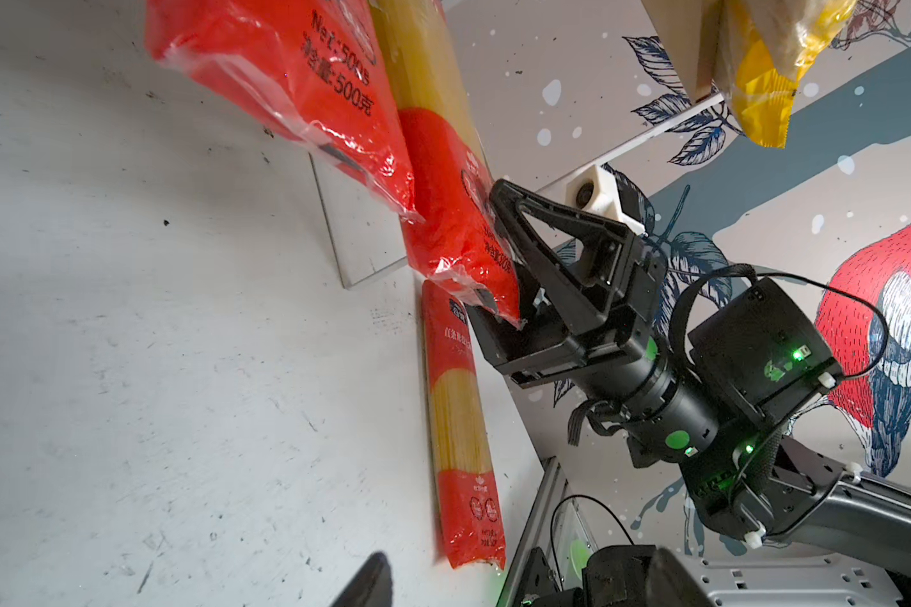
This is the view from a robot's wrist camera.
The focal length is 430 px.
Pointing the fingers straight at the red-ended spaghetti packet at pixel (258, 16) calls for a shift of 6 cm left and 10 cm up.
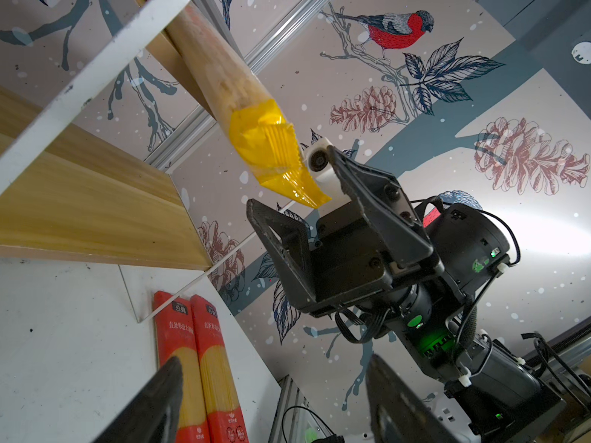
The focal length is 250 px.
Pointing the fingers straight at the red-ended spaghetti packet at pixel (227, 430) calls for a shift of 7 cm left and 37 cm down.
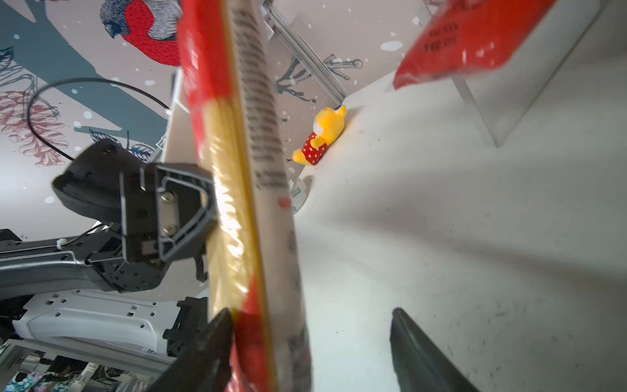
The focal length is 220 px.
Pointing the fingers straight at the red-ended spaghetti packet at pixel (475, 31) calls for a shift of 10 cm right and 11 cm up.
